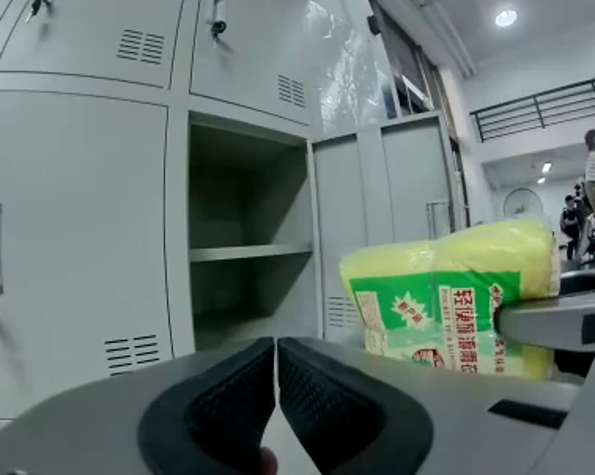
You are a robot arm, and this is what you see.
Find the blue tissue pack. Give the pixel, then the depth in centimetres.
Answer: This image doesn't seem to have a blue tissue pack in it.
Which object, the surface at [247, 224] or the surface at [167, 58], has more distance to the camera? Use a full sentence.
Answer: When the surface at [247, 224] and the surface at [167, 58] are compared by camera distance, the farther is the surface at [247, 224].
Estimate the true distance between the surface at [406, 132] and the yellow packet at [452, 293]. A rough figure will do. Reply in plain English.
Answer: Straight-line distance, the surface at [406, 132] to the yellow packet at [452, 293]: 32 centimetres.
